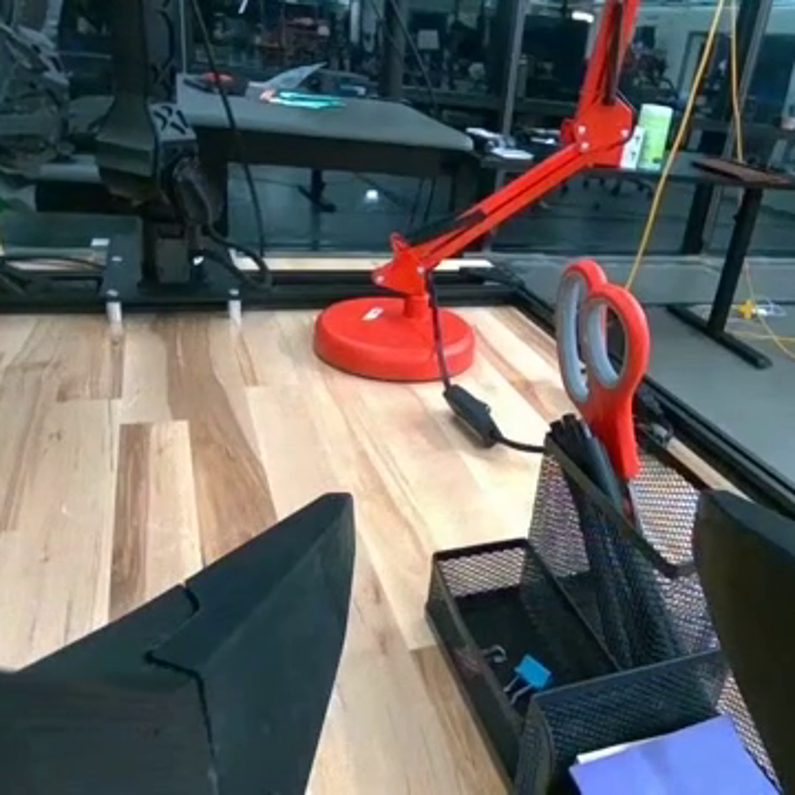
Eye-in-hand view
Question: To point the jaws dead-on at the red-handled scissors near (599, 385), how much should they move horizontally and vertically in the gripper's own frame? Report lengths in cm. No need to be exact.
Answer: right: 5, down: 6

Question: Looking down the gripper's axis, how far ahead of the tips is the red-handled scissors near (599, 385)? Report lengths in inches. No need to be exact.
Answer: 9

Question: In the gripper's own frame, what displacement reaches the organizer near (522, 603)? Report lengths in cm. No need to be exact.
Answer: right: 2, down: 18, forward: 22

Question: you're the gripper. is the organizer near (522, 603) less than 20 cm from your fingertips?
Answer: No

